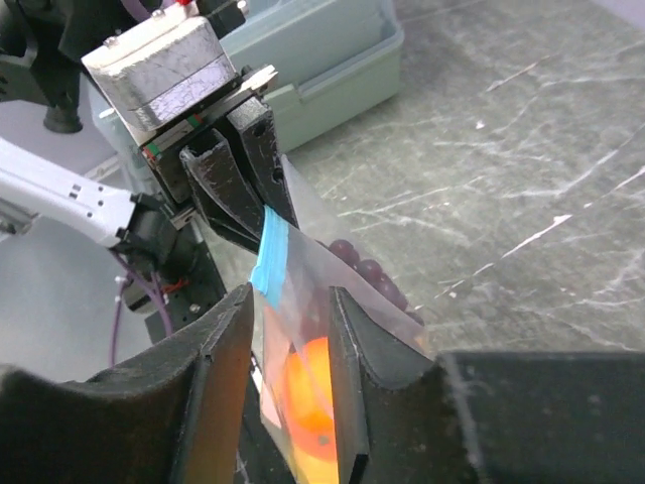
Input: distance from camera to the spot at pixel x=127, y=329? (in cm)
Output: 62.9 cm.
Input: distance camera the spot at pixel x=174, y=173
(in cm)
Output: 21.8 cm.
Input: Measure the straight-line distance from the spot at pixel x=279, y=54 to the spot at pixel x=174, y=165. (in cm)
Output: 39.0 cm.
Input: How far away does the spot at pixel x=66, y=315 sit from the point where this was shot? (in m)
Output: 0.668 m.
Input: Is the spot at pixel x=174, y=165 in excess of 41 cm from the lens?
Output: No.
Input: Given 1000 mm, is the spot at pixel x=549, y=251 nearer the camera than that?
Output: Yes.
